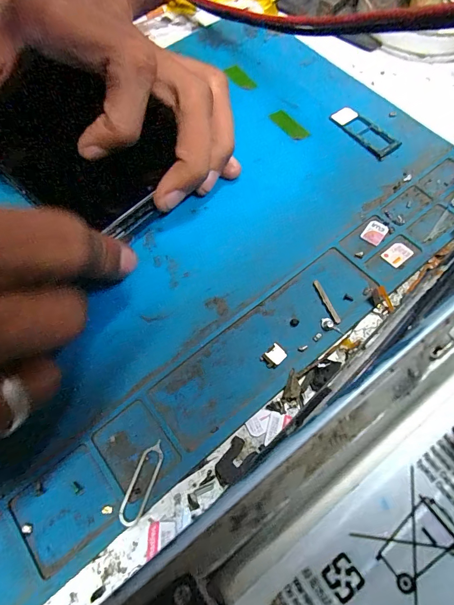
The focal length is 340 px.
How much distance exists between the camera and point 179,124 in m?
0.134

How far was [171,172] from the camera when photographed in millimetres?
138

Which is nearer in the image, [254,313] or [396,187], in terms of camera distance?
[254,313]

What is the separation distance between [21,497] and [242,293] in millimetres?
106

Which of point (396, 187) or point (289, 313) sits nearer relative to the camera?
point (289, 313)

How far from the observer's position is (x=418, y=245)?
0.151 meters

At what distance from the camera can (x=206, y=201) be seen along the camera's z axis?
0.163 m

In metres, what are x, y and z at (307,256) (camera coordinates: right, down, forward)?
(0.036, -0.021, 0.152)

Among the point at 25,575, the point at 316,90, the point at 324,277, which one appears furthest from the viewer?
the point at 316,90

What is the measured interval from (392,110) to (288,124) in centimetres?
6.0

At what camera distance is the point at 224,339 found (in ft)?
0.441

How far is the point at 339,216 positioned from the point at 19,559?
0.178 m

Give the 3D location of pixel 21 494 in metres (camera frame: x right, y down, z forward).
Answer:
(-0.068, 0.064, 0.112)

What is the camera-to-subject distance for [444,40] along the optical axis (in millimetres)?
198

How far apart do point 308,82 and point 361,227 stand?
0.101m

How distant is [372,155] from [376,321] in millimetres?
91

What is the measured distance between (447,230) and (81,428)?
0.174 m

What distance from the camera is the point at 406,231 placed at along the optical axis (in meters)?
0.155

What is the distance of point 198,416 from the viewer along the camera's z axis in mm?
123

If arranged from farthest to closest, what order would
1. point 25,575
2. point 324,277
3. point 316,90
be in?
1. point 316,90
2. point 324,277
3. point 25,575

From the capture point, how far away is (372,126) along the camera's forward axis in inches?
7.18

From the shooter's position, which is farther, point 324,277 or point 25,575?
point 324,277

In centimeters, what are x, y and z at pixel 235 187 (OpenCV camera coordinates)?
(0.4, -5.7, 16.8)
